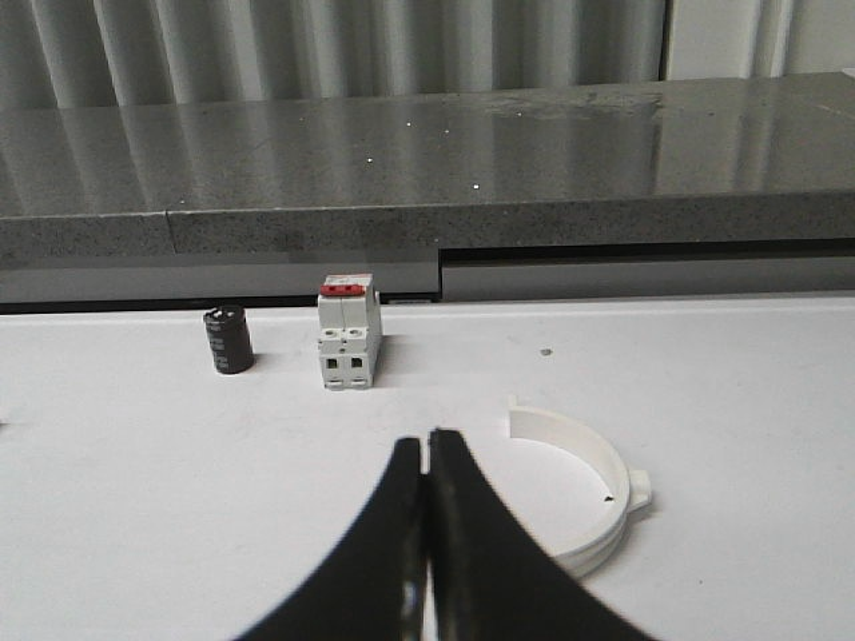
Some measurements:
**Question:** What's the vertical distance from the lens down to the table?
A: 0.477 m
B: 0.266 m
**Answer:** B

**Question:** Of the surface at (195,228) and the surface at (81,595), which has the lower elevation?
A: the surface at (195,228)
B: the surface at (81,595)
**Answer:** B

